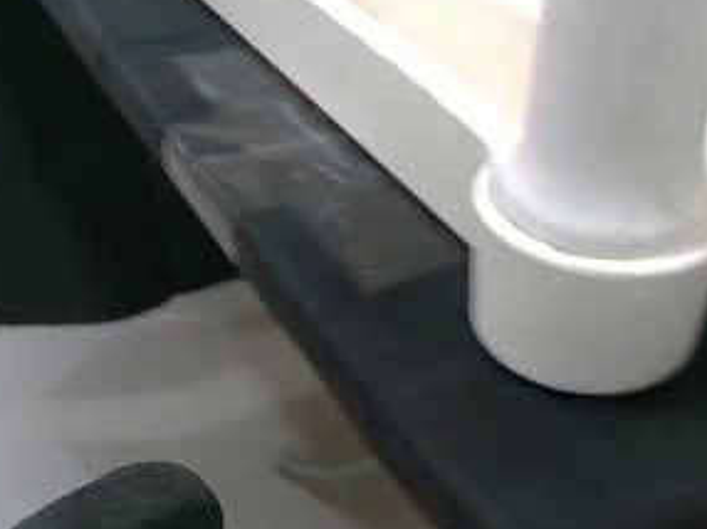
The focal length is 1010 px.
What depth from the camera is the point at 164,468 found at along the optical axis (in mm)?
98

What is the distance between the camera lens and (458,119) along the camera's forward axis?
0.248m

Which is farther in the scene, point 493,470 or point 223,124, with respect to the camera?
point 223,124

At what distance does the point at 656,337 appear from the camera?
206mm

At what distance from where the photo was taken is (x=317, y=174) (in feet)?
0.944

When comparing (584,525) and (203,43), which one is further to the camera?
(203,43)

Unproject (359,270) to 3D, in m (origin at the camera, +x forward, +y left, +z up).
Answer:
(0.251, -0.002, -0.002)

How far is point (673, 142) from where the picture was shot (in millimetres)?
189

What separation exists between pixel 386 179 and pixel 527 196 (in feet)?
0.278

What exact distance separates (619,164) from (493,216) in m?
0.030

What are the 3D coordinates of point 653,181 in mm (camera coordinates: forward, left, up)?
(194, -58, 16)

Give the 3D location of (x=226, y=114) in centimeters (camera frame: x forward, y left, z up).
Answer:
(31.9, 3.8, 4.4)

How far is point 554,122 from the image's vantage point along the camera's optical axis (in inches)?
7.65

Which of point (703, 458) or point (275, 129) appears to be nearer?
point (703, 458)

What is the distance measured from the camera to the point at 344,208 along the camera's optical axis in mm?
273

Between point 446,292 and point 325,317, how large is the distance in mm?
30

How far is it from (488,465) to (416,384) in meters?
0.028

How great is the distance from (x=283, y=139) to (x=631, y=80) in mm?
141

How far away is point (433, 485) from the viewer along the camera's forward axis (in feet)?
0.670

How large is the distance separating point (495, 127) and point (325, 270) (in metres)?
0.054

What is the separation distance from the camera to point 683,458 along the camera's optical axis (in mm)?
202
